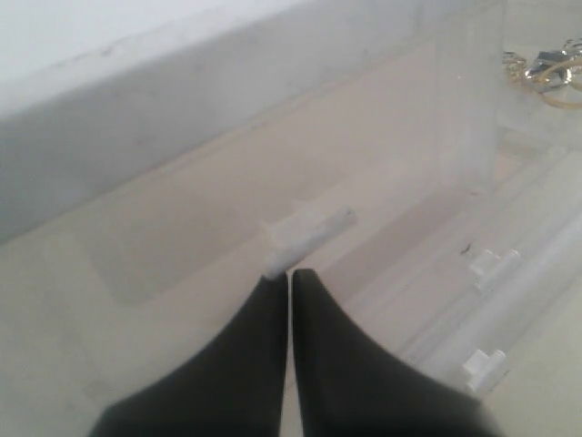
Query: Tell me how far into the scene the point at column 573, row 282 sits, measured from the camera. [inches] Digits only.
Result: 12.4
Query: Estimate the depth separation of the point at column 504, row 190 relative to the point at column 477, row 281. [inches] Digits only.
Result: 3.4
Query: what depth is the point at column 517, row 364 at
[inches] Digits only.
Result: 11.0
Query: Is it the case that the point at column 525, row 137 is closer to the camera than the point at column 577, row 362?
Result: no
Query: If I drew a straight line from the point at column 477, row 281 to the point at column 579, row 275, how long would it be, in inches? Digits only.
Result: 2.8
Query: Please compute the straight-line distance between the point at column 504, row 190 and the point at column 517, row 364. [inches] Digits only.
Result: 6.8
